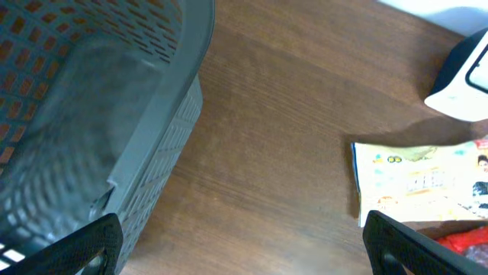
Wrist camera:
Should the camera pan left to bring the grey perforated basket at (76, 114) to the centre of the shot?
yes
In which direction, right or left, would the grey perforated basket at (76, 114) travel across the frame if it were brought toward the middle?
right
In the unaltered camera image, is the yellow snack packet at (419, 183) to the right or left of the gripper?
right
